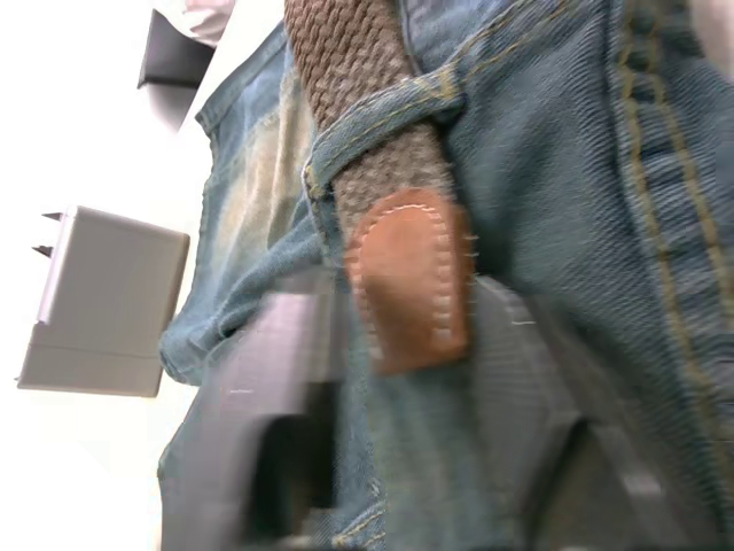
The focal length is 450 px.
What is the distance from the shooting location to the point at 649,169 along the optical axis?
0.085 metres

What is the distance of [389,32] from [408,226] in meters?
0.066

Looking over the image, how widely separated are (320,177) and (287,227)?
0.268ft

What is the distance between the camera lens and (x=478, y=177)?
10.9 centimetres

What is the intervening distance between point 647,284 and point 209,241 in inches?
11.74

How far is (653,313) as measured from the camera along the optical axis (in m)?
0.078

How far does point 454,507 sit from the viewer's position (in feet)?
0.314

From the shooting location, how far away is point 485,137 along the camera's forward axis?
111mm

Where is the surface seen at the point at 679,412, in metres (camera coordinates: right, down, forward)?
(0.052, 0.023, 0.074)

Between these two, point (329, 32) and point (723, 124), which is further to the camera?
point (329, 32)

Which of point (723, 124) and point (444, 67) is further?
point (444, 67)

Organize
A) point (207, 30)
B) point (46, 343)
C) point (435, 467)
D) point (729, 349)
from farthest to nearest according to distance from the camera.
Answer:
1. point (207, 30)
2. point (46, 343)
3. point (435, 467)
4. point (729, 349)

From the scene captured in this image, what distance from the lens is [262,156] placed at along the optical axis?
0.895 ft

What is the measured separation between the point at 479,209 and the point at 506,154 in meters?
0.014

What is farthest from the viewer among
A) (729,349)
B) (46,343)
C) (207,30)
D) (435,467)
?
(207,30)

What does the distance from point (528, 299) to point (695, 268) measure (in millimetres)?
29

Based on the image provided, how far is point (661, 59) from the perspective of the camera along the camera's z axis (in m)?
0.091

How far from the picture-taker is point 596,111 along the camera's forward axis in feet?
0.299

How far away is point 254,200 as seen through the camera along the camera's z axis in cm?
25.6

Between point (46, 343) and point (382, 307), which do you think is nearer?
point (382, 307)

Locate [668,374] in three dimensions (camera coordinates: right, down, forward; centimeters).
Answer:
(5.1, 1.7, 7.5)

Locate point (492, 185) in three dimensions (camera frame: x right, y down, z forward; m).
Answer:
(0.030, -0.021, 0.105)

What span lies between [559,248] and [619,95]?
0.107ft
